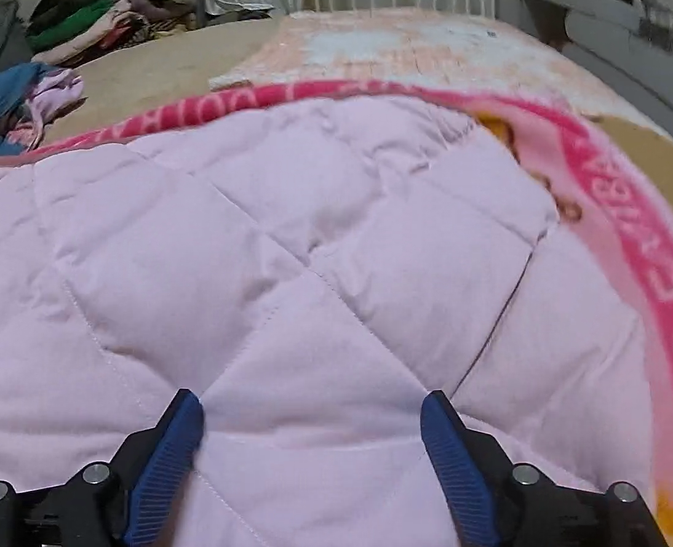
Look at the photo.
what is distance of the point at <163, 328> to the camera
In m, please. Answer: 0.11
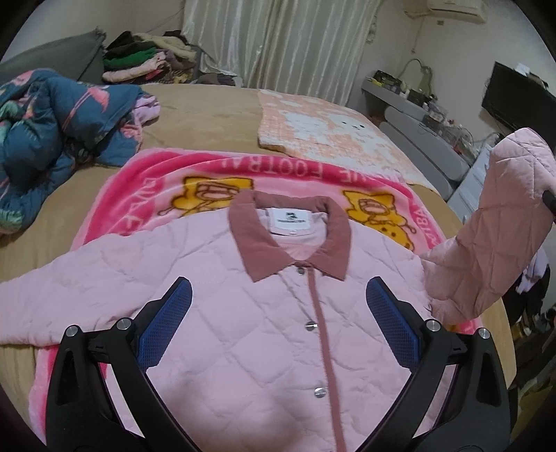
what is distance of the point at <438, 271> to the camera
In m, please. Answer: 0.33
